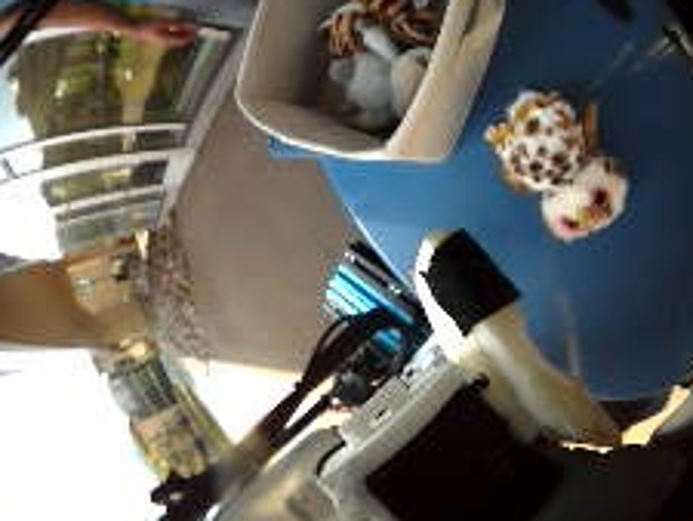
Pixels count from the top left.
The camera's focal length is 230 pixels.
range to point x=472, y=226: 11.0 in.
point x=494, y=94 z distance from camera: 8.1 in.
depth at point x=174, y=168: 91.1 in.
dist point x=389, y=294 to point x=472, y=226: 8.2 in.
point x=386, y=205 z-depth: 13.5 in.
